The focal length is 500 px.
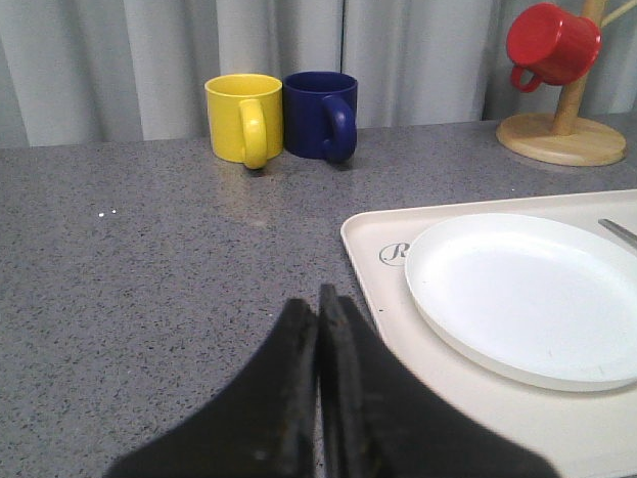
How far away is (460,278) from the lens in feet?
1.30

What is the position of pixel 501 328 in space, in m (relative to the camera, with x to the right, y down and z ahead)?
(0.127, 0.061, 0.352)

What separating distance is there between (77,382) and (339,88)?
438 mm

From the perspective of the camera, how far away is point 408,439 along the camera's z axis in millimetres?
64

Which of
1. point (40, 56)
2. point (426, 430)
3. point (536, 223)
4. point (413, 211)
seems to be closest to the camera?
point (426, 430)

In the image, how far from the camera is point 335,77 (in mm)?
612

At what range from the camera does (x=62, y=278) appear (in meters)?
0.40

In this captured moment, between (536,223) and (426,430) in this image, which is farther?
(536,223)

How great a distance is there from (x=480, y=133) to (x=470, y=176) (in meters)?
0.14

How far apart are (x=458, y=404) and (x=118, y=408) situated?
0.654ft

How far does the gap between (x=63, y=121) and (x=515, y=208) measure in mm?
530

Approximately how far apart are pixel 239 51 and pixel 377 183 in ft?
0.79

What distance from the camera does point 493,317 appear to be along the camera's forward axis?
361mm

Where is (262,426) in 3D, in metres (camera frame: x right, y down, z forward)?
(-0.007, 0.025, 0.067)

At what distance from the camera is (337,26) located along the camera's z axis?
1.973 feet

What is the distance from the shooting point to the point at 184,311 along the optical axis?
1.209 ft

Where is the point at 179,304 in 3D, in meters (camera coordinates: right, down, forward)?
(-0.103, 0.048, 0.375)

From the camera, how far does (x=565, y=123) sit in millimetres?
615

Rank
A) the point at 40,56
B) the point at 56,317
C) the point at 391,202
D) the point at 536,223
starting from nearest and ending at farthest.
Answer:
the point at 56,317 < the point at 536,223 < the point at 391,202 < the point at 40,56

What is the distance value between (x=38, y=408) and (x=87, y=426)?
3.5 centimetres

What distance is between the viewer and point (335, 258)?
1.389ft

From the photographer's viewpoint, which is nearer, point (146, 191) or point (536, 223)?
point (536, 223)

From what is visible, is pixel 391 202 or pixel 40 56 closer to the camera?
pixel 391 202
